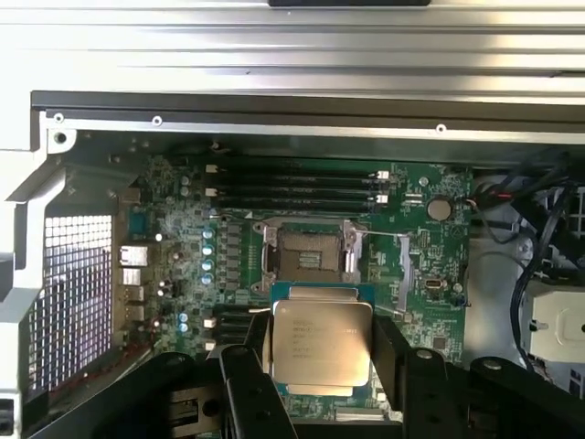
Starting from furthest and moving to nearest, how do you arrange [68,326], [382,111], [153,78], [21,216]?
1. [153,78]
2. [68,326]
3. [21,216]
4. [382,111]

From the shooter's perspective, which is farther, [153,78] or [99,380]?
[153,78]

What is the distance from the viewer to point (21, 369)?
187mm

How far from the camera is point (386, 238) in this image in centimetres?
32.9

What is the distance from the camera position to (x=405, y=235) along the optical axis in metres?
0.327

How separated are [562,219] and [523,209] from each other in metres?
0.032

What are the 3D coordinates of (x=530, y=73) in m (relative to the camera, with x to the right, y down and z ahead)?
(0.223, -0.140, 0.332)

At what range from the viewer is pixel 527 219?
31.6cm

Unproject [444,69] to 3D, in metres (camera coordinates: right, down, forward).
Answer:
(0.144, -0.145, 0.336)

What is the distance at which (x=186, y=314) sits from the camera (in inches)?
12.98

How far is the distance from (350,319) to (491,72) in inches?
12.24

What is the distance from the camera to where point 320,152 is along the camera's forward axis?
0.295 m

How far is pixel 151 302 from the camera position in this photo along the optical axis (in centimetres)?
33.5

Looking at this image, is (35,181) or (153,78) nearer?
(35,181)

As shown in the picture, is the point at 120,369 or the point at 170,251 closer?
the point at 120,369

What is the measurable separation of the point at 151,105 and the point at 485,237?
300 millimetres

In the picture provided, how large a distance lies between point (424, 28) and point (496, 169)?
0.149 meters

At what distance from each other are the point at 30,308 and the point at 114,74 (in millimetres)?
251

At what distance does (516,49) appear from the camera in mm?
333

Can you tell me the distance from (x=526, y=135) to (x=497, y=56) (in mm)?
211

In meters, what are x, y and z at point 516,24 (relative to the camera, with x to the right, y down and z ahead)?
(0.211, -0.187, 0.334)

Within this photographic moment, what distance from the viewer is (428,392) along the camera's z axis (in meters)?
0.085

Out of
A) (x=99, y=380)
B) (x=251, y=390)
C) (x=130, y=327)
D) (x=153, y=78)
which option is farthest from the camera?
(x=153, y=78)
